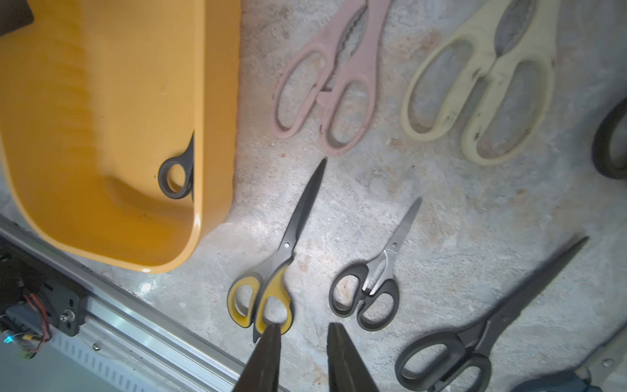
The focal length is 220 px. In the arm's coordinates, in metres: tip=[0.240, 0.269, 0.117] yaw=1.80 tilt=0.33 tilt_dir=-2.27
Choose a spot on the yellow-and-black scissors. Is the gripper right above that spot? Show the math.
Yellow-and-black scissors: at (287, 251)
Where the gripper would land: (331, 240)
Error right in the picture ≈ -0.040 m
Error up in the picture ≈ -0.013 m
Picture right, in the arm's axes = (cos(yaw), sin(yaw)) = (cos(1.80), sin(1.80)) = (-0.227, 0.974)
Picture up, in the arm's axes = (-sin(yaw), cos(yaw)) = (-0.974, -0.227)
Move = error right × picture right + error up × picture up = -0.040 × (-0.227, 0.974) + (-0.013) × (-0.974, -0.227) = (0.022, -0.036) m
Target = tip + move = (0.240, 0.269) + (0.022, -0.036) = (0.262, 0.233) m
Length of the move = √(0.022² + (-0.036)²) = 0.042 m
Lined up (within 0.02 m)? 0.042 ≥ 0.02, so no
